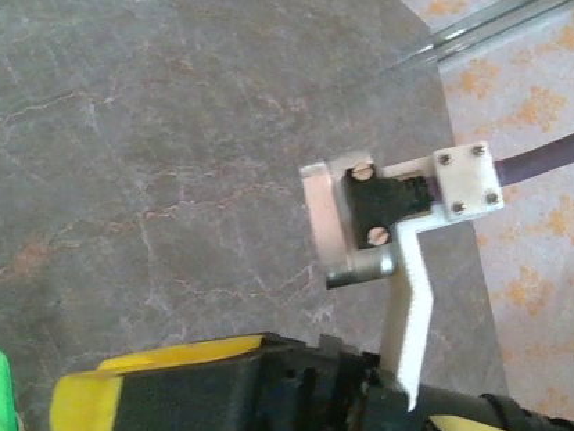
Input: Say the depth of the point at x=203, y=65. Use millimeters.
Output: 335
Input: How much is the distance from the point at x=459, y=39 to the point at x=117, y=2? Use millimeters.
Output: 558
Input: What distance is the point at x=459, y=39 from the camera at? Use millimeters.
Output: 737
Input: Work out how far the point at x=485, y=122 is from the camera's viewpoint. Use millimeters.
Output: 728
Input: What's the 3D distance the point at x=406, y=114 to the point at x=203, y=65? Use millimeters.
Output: 309
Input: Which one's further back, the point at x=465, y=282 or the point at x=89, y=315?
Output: point at x=465, y=282
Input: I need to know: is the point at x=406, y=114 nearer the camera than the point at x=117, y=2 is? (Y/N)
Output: N
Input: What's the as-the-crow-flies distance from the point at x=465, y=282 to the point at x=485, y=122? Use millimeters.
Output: 241
